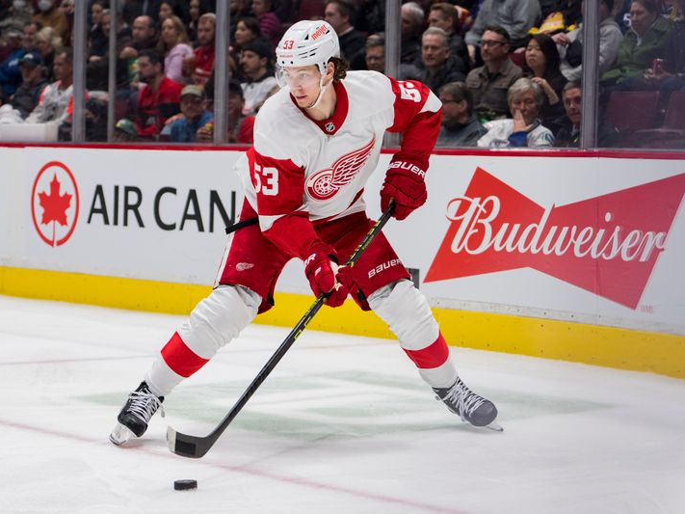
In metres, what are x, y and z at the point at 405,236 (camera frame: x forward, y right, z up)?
(11.14, 0.29, 0.09)

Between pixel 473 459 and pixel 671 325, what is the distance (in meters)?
2.98

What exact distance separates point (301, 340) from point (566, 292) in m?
1.60

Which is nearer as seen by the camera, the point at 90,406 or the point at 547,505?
the point at 547,505

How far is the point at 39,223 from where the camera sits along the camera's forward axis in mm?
14582

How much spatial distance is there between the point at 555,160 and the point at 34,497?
5.04 meters

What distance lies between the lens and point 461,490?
5630 millimetres

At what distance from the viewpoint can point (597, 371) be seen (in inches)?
372

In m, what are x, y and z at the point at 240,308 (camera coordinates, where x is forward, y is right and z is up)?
(6.56, -0.28, -0.14)

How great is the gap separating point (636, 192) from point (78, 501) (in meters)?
4.53

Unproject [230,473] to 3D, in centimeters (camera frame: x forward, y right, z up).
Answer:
(589, -27, -53)

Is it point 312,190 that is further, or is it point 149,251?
point 149,251

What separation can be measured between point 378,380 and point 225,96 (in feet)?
14.1

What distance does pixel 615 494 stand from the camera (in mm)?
5638

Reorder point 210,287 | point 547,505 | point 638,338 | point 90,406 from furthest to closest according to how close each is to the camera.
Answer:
point 210,287
point 638,338
point 90,406
point 547,505

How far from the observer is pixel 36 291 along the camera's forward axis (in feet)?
47.7

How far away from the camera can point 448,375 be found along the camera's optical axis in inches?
282

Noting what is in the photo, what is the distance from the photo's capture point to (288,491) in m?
5.55

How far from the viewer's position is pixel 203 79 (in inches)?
527

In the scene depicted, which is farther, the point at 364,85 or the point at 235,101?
the point at 235,101

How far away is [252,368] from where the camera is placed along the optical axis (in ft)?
31.1

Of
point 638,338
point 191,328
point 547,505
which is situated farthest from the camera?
point 638,338

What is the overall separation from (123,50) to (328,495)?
8.97m
